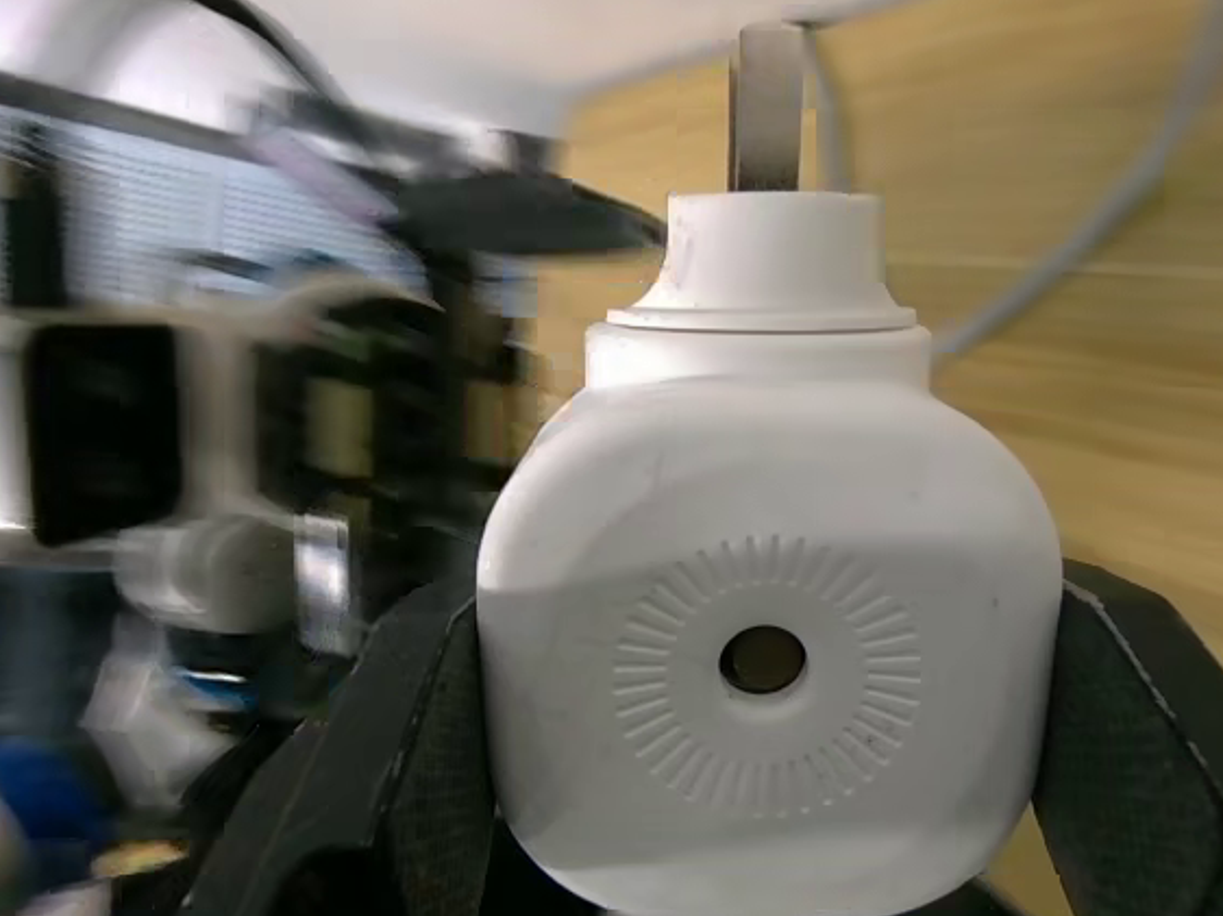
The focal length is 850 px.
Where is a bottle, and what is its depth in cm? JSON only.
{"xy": [771, 577], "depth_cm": 7.7}
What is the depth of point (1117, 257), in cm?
24.1
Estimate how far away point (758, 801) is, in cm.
8.4
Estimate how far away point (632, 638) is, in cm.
7.9
